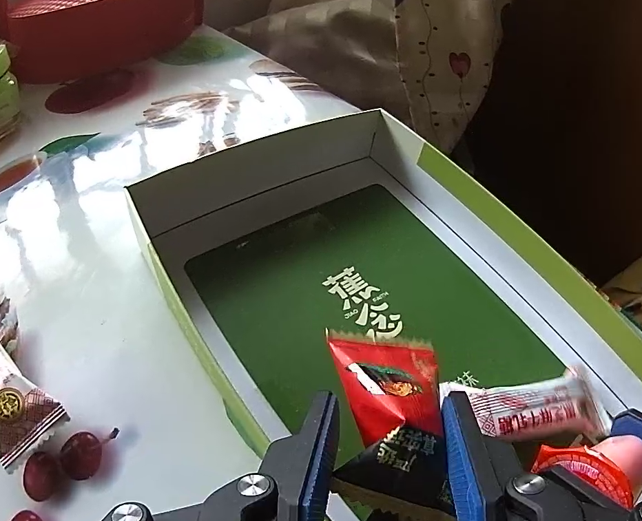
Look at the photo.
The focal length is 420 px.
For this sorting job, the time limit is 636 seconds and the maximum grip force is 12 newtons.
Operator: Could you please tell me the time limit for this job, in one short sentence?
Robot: The time limit is 636 seconds.
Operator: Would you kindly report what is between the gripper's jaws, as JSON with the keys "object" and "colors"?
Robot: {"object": "snack packet", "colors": ["red", "black"]}
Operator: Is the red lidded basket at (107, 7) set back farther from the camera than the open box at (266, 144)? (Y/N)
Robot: Y.
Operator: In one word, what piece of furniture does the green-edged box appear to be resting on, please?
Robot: Table
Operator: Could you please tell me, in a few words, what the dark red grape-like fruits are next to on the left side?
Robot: A brown and white wrapped snack
